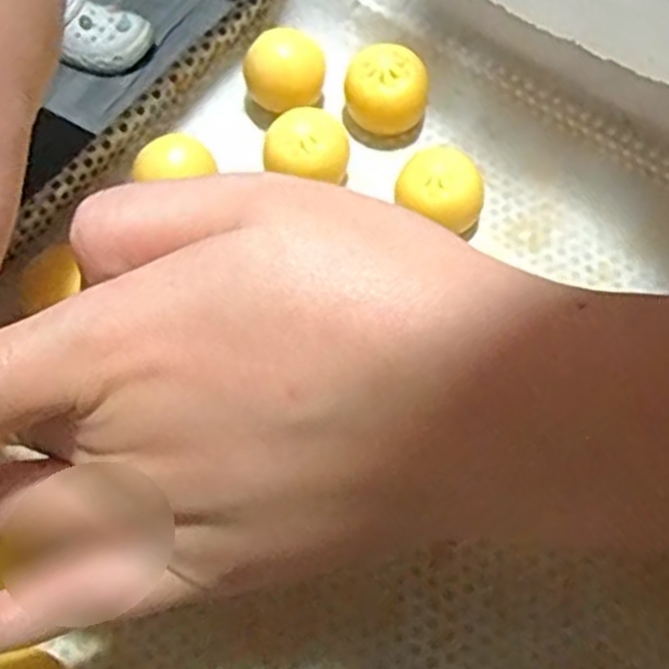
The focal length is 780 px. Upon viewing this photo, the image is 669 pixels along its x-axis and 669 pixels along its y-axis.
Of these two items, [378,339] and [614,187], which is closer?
[378,339]

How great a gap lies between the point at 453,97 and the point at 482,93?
0.033 feet

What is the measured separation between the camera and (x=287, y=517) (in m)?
0.152

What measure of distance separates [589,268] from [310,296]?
142 millimetres

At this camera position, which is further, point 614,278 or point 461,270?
point 614,278

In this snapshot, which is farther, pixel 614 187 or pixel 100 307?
pixel 614 187

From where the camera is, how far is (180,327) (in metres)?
0.145

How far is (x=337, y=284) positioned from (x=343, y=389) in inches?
0.75

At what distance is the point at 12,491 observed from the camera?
16.6 centimetres

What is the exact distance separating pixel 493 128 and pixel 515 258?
0.164 feet

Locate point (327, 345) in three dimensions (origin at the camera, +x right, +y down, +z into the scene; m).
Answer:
(-0.001, 0.002, 0.142)

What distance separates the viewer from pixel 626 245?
0.832 ft

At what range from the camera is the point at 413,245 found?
0.496ft

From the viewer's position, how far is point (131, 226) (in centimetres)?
15.8

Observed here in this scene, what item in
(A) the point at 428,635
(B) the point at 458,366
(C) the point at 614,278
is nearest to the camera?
(B) the point at 458,366

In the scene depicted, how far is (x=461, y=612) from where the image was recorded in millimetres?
208

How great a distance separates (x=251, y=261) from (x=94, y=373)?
3.6cm

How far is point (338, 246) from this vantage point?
0.146m

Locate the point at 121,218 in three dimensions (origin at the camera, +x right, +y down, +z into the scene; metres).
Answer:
(-0.042, -0.023, 0.159)

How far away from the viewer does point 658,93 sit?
263 mm

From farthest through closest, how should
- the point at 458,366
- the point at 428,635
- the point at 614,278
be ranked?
1. the point at 614,278
2. the point at 428,635
3. the point at 458,366

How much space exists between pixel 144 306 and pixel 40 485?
48 mm

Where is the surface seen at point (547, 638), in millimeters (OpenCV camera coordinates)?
(57, 82, 204)
